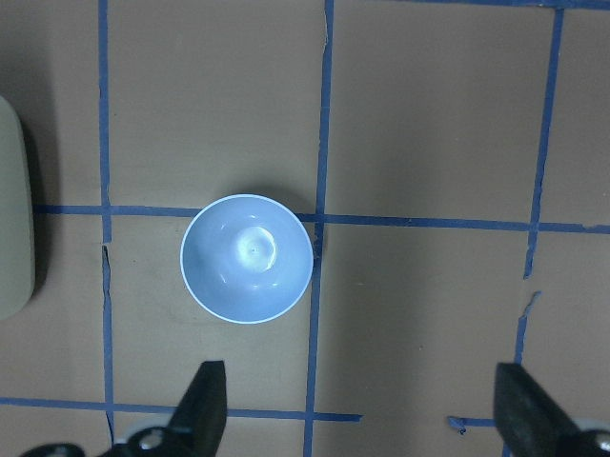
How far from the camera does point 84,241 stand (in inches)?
19.88

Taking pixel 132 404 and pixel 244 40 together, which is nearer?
pixel 244 40

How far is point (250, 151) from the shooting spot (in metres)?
0.490

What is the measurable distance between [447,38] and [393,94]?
0.081m

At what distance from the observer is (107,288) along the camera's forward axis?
0.513 meters

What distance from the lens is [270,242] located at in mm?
491

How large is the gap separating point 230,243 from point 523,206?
0.330 meters

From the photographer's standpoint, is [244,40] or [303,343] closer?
[244,40]

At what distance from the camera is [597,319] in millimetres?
512

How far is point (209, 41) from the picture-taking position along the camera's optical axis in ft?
1.552

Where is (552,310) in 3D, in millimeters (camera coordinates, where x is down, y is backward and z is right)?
(93, -511, 283)

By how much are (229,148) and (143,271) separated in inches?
6.86

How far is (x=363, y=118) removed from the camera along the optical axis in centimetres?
48.3

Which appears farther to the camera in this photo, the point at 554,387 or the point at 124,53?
the point at 554,387

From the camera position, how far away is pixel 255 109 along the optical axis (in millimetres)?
483

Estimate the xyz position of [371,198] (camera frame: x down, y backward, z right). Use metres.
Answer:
(-0.036, -0.495, 0.072)

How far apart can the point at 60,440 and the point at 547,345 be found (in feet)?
1.963

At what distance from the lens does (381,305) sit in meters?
0.512

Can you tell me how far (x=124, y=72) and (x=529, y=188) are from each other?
463mm

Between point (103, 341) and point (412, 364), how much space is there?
366mm

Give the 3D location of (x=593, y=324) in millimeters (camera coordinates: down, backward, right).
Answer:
(109, -512, 332)
